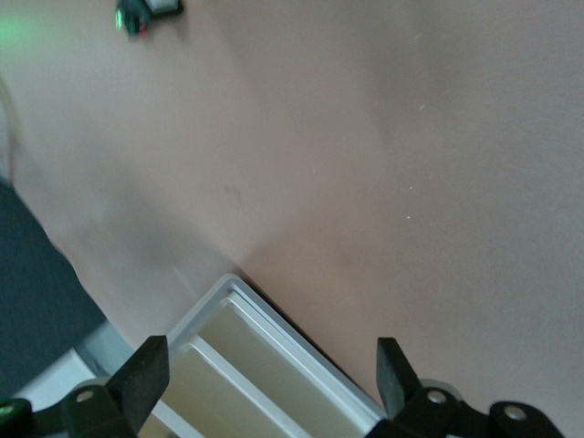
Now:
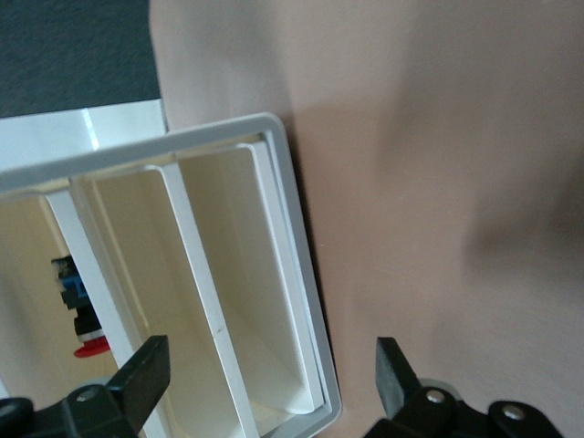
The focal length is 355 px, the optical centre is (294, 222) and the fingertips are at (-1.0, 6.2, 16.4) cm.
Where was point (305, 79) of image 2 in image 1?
[235, 244]
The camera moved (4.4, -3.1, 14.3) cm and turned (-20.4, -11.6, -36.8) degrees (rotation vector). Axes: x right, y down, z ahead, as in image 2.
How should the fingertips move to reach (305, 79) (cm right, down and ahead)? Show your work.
In image 1: (235, 244)
Lens distortion: small
Corrected for the turn = (235, 244) rotated by (20.4, 11.6, 36.8) degrees = (342, 104)
Parallax in x = 342 - 305 = 37 px
Pixels from centre = 342 - 294 = 48 px
Depth = (focal length * move right - pixels from centre * move ahead) / parallax = (355 * 4.4 - 48 * 14.3) / 37 = (1562 - 686.4) / 37 = 875.6 / 37 = 23.7 cm
Right of the camera = (x - centre x) * depth / focal length = (305 - 294) * 23.7 / 355 = 0.7 cm
Down from the camera = (y - centre y) * depth / focal length = (79 - 222) * 23.7 / 355 = -9.5 cm
Offset = (right, down, depth) - fingertips = (0.7, -9.5, 23.7) - (-1.0, 6.2, 16.4) = (1.7, -15.7, 7.3) cm
If I closed now, would that point be between the fingertips? no
